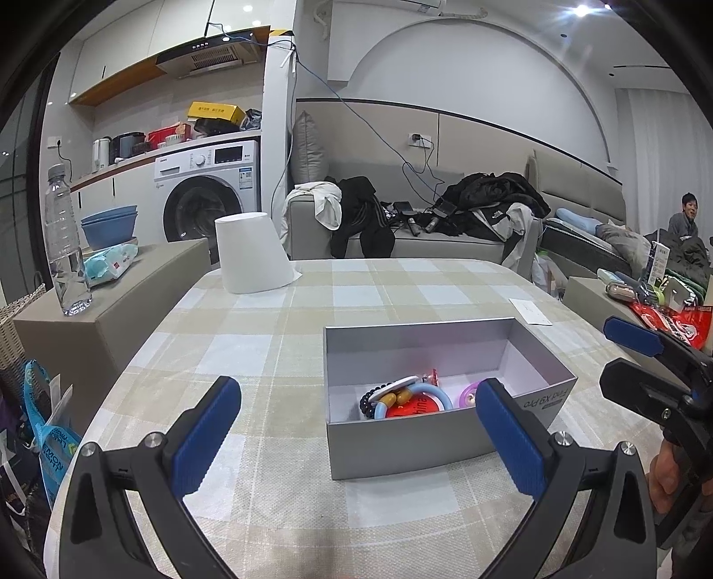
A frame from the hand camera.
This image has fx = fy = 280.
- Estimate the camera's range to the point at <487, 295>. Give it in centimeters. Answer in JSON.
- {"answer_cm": 43.9}
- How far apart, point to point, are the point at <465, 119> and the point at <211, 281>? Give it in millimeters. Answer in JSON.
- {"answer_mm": 2057}
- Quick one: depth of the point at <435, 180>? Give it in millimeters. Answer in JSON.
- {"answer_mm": 1695}
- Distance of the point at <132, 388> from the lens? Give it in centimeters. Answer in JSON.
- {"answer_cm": 19.7}
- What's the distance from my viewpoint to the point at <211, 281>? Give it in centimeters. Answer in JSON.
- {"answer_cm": 46.1}
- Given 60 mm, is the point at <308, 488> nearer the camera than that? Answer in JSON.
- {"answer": false}
